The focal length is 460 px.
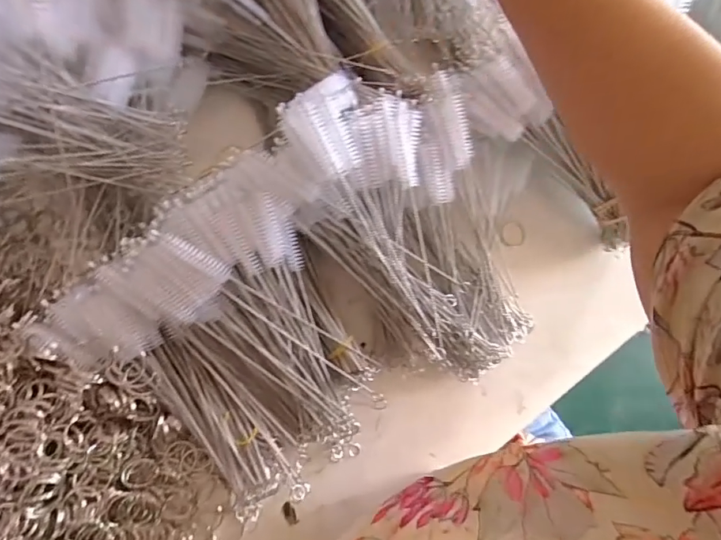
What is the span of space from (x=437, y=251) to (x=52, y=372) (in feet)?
0.98

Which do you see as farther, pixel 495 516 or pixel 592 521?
pixel 495 516

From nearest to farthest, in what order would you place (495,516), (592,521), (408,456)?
(592,521), (495,516), (408,456)

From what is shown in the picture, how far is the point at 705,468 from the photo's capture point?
6.18 inches

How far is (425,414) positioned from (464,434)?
0.130 ft

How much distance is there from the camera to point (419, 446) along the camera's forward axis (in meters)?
0.40

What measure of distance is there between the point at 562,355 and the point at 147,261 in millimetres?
352

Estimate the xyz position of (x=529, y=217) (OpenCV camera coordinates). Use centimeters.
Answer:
(16.0, -5.0, 43.2)

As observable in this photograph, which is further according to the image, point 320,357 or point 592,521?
point 320,357

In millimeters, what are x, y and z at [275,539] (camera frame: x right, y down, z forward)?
(-67, 215, 369)

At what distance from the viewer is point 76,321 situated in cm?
32.8

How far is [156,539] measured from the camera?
0.35 metres

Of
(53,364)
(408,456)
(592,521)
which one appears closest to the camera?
(592,521)

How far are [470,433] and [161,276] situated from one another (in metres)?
0.28

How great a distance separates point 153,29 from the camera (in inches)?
14.01

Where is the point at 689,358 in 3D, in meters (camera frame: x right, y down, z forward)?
(0.163, 0.044, 0.225)

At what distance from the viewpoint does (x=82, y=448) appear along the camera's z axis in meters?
0.34

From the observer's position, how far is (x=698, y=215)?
0.22 m

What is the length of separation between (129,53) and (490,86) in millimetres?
273

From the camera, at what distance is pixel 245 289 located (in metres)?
0.34

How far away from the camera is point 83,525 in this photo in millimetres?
337

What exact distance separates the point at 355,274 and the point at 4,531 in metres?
0.30
